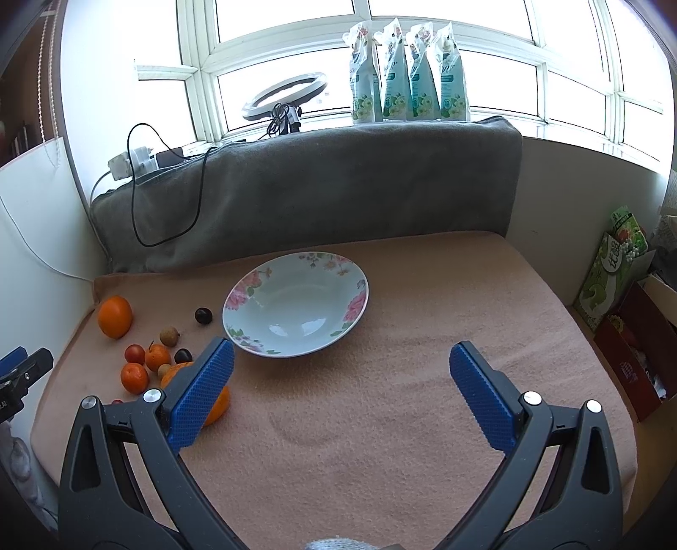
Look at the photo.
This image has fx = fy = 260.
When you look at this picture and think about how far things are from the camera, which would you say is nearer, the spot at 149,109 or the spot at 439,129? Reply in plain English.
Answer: That's the spot at 439,129.
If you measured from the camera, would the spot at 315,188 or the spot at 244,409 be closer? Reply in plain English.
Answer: the spot at 244,409
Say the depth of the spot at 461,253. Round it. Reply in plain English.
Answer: The depth is 14 inches.
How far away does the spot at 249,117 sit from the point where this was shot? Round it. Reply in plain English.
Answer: It's 21 inches away.
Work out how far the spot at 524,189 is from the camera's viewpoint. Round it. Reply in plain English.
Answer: About 14 inches.
